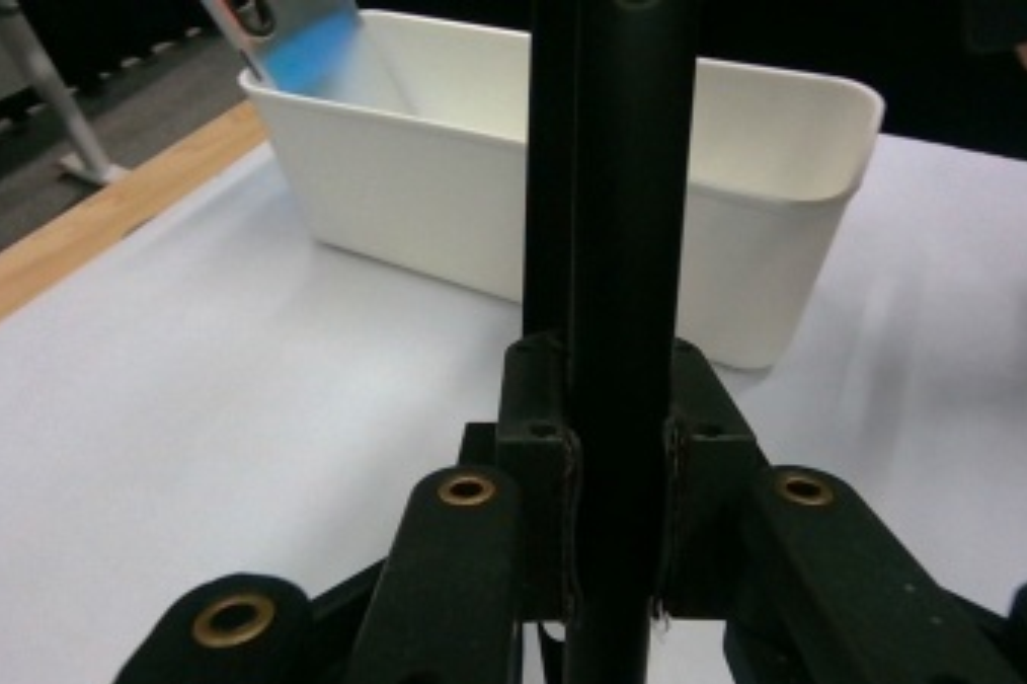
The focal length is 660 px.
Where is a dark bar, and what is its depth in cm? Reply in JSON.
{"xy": [636, 74], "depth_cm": 6.3}
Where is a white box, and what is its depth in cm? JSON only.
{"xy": [399, 144], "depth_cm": 28.4}
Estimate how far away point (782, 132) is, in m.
0.298
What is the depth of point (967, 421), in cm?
27.3
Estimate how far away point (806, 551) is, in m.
0.062
